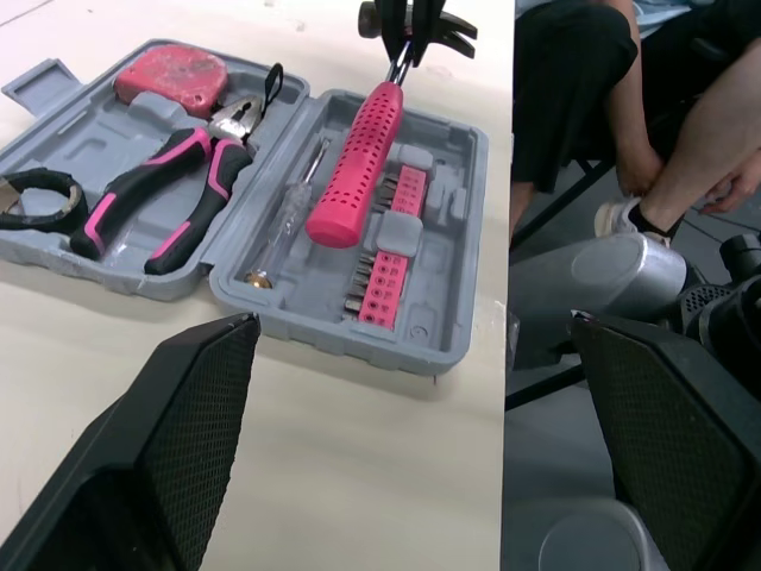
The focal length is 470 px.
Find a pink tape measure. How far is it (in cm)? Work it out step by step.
Pixel: (180, 74)
Opposite edges: (125, 68), (224, 88)
Size in pixels = √((224 − 125)² + (88 − 68)²) = 101 px
True size ≈ 6.2 cm
Depth = focal length × true size ÷ size in pixels = 470 × 6.2 ÷ 101 = 28.9 cm
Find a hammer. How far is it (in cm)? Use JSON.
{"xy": [358, 156], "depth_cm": 20.8}
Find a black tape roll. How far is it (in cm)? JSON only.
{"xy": [30, 196], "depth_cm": 22.8}
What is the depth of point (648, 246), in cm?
37.3
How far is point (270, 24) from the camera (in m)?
0.422
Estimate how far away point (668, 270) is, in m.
0.365
